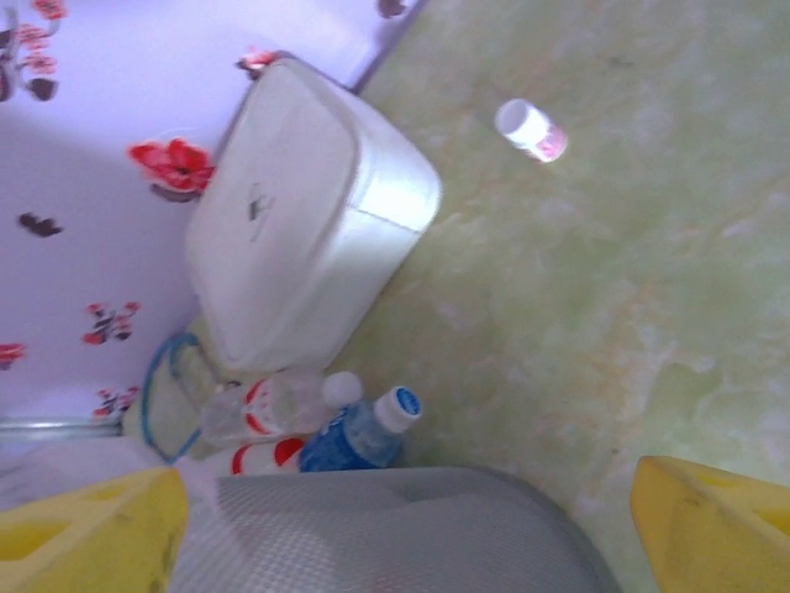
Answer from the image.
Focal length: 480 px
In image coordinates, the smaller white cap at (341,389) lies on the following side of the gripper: left.
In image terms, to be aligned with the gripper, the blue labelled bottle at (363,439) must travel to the right.
